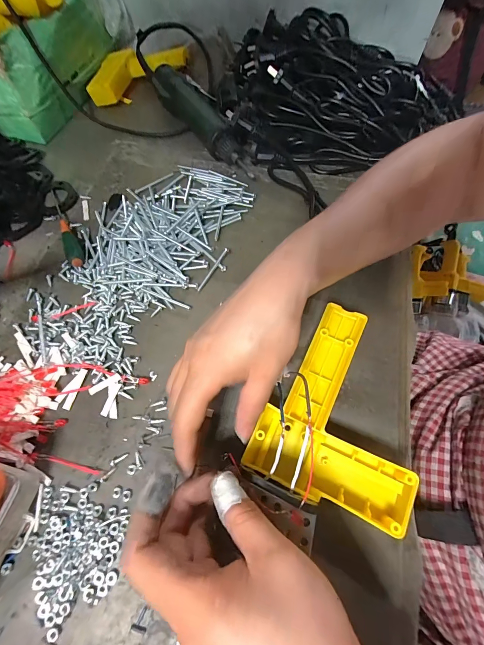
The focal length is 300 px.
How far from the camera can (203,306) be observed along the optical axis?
0.31 metres

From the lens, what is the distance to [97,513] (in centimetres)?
22.7

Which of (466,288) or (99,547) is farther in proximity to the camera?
(466,288)

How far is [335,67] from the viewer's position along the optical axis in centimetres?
39.6

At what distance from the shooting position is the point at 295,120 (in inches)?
16.25

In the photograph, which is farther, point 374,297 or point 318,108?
point 318,108

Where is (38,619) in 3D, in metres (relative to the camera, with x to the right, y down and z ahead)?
(-0.135, 0.198, 0.201)

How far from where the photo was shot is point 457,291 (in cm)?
90.1

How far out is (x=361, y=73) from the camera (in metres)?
0.39

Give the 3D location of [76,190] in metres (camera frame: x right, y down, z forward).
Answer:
(-0.217, -0.174, 0.397)

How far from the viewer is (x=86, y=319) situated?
0.30 metres

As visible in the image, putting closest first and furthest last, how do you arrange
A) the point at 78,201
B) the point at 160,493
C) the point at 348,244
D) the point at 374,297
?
1. the point at 160,493
2. the point at 348,244
3. the point at 374,297
4. the point at 78,201

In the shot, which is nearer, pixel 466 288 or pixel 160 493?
pixel 160 493

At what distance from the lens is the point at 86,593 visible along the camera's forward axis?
20.5 centimetres

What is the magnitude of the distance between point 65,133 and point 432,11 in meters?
0.57

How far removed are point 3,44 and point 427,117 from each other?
53.9cm

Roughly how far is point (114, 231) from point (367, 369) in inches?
12.33

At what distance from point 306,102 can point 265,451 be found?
0.44 metres

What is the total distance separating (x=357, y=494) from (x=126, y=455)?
0.18 meters

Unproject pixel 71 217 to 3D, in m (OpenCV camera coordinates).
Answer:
(-0.212, -0.130, 0.375)

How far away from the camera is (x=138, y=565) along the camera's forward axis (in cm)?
14.0

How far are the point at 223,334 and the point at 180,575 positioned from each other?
11.7 centimetres

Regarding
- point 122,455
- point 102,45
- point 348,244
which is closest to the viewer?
point 348,244
